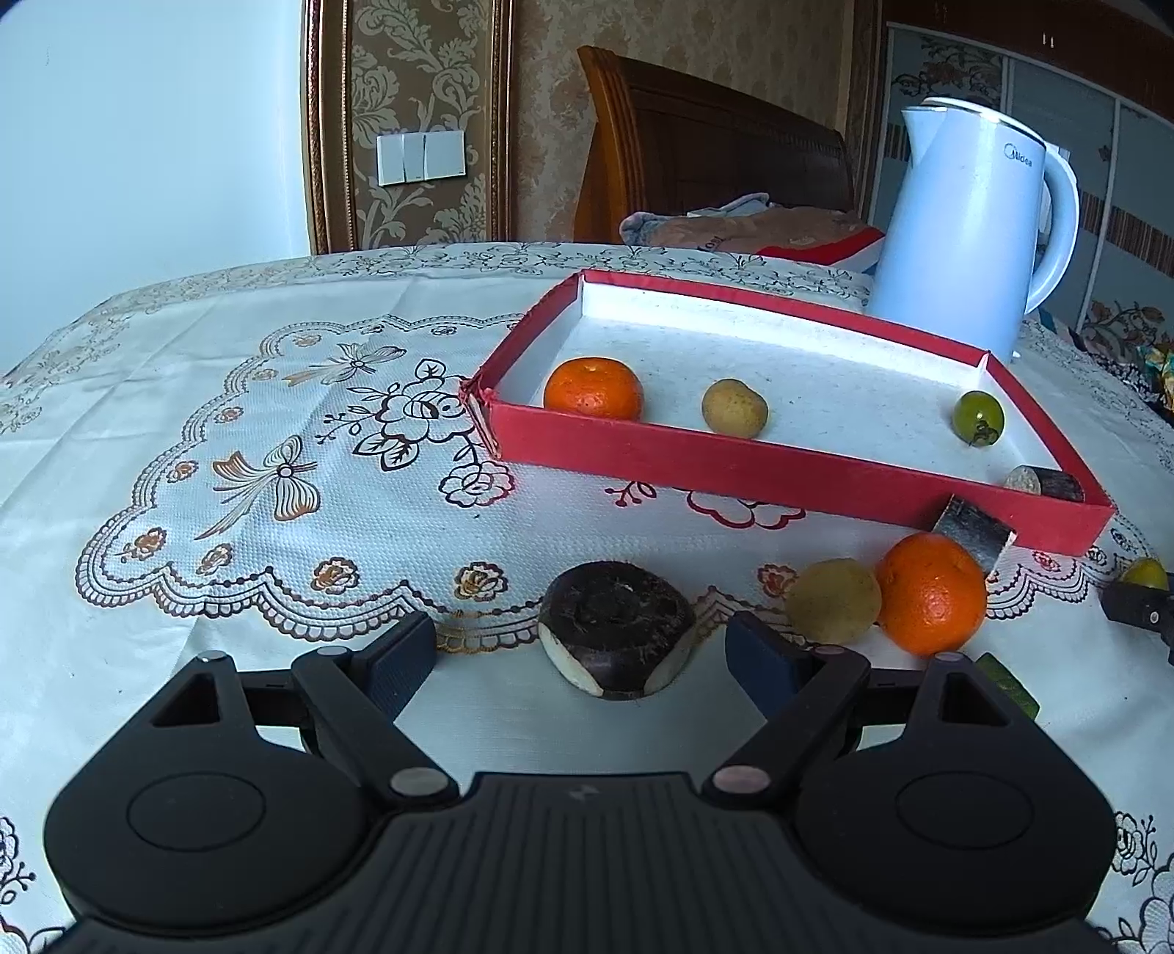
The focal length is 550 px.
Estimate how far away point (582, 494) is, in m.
0.222
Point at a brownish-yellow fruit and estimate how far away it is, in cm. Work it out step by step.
Location: (731, 409)
Opposite edges: (702, 401), (768, 415)
Span in the image = √((768 − 702)² + (415 − 401)²) = 67 px
Actual span ≈ 3.1 cm
Distance = focal length × actual span / span in the image = 550 × 3.1 / 67 = 25.4 cm
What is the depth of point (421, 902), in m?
0.040
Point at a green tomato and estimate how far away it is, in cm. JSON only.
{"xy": [976, 412], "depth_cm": 25.6}
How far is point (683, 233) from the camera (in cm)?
104.0
